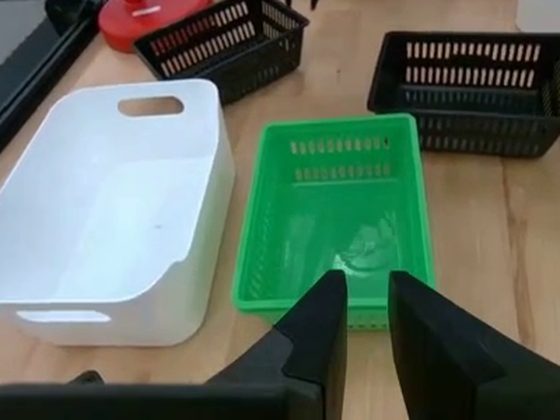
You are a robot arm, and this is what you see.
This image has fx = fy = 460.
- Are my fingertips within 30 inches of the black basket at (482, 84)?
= Yes
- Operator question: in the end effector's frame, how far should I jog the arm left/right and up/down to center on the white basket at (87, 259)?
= Left 7.9 inches, down 3.9 inches
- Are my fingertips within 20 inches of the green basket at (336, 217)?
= Yes
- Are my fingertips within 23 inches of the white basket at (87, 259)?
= Yes
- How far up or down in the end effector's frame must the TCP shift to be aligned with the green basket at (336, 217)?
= Down 2.7 inches
